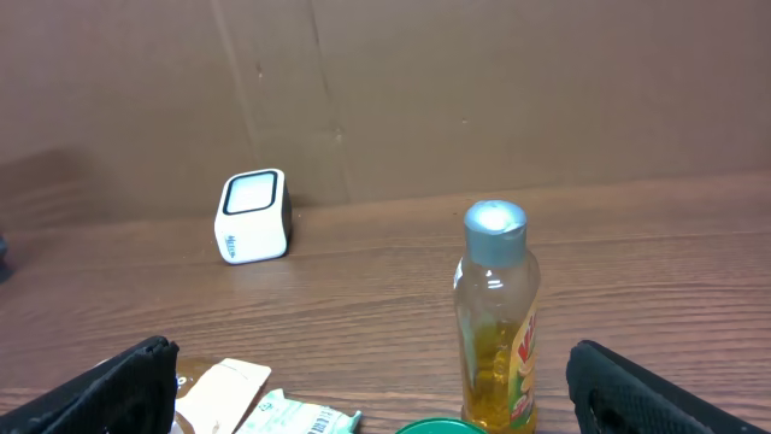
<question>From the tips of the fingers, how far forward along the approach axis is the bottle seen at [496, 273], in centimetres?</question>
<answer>About 9.7 cm.</answer>
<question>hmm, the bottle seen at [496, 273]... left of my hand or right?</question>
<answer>Right.</answer>
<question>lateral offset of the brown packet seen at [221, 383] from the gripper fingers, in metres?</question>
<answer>0.130 m to the left.</answer>
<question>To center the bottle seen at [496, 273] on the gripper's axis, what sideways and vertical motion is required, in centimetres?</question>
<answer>5.8 cm to the right; 3.8 cm down.</answer>
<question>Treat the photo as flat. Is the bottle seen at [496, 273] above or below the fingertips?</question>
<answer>Above.</answer>
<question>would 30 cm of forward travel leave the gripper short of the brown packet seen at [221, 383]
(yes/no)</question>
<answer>No.</answer>
